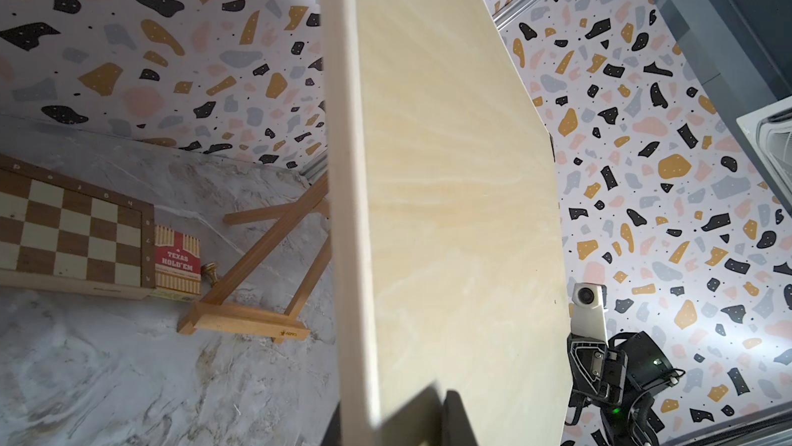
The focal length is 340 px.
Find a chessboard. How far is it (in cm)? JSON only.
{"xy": [27, 226], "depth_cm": 31.7}
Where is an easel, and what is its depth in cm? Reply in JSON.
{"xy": [213, 314], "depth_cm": 41.4}
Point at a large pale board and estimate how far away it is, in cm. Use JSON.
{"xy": [446, 228], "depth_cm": 10.4}
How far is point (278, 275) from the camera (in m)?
0.63
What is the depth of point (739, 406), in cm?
73.5
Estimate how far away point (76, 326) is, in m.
0.34
